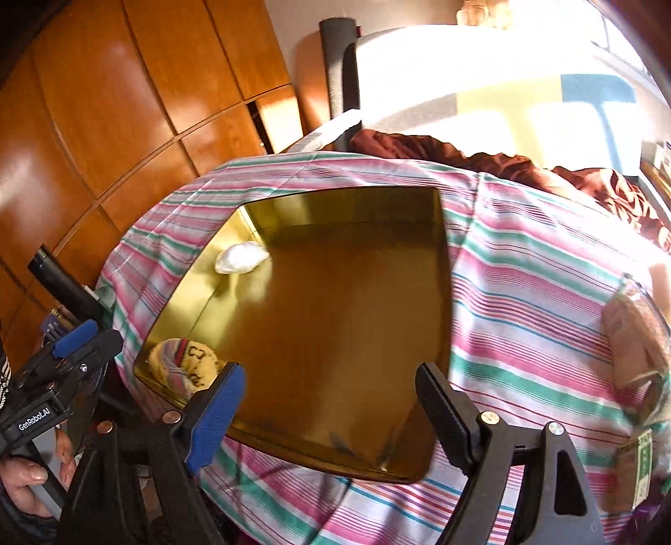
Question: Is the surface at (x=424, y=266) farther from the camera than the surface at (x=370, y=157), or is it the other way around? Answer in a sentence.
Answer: Measured from the camera, the farther of the surface at (x=424, y=266) and the surface at (x=370, y=157) is the surface at (x=370, y=157).

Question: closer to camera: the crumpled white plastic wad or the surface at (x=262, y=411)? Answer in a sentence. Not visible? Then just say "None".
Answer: In this photo, of the crumpled white plastic wad and the surface at (x=262, y=411), the one closer to the camera is the surface at (x=262, y=411).

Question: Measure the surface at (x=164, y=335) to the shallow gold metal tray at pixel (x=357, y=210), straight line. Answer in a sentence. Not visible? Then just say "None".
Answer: The surface at (x=164, y=335) and the shallow gold metal tray at pixel (x=357, y=210) sit about 10.7 inches from each other.

